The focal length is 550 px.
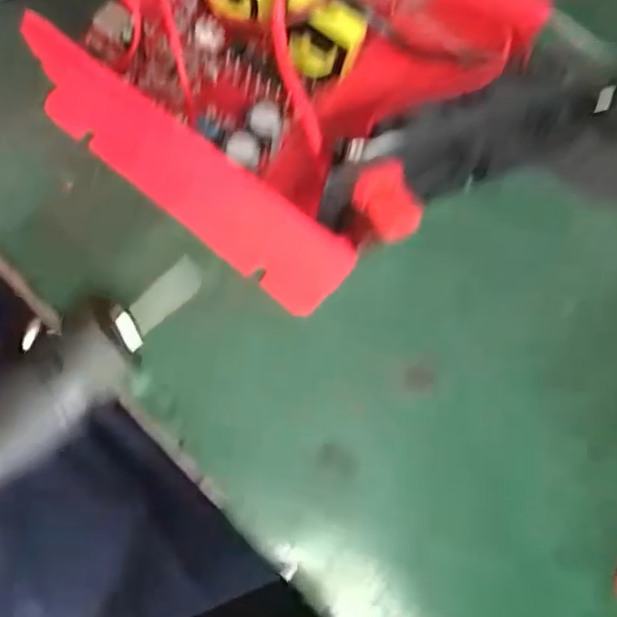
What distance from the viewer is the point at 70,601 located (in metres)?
0.400

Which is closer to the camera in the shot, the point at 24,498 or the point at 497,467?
the point at 497,467

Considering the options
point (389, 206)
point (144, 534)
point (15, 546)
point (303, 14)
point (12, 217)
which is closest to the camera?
point (389, 206)

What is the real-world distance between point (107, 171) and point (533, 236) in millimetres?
198

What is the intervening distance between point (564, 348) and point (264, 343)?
0.131 m

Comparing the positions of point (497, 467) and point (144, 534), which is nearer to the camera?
point (497, 467)

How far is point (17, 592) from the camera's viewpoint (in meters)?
0.384

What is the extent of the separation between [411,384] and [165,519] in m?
0.270

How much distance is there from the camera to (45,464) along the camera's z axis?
408 mm

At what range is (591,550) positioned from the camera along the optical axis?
255 millimetres

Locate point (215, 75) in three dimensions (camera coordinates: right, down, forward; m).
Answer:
(-0.043, -0.109, 0.237)

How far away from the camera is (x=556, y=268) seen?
0.262m

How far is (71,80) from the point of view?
21.6cm

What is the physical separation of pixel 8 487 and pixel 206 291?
0.266m

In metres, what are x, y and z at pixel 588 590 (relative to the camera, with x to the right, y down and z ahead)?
(0.106, 0.107, 0.252)

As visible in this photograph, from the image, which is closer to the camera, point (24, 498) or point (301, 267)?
point (301, 267)

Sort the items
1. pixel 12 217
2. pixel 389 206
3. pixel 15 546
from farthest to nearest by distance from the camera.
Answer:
pixel 15 546 → pixel 12 217 → pixel 389 206

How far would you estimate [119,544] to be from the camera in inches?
16.65

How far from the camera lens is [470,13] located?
0.753ft

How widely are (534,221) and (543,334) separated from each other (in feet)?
0.166

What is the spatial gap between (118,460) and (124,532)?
5.1 cm

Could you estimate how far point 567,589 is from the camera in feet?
0.824

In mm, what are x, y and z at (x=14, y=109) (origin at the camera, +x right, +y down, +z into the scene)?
(-149, -100, 247)
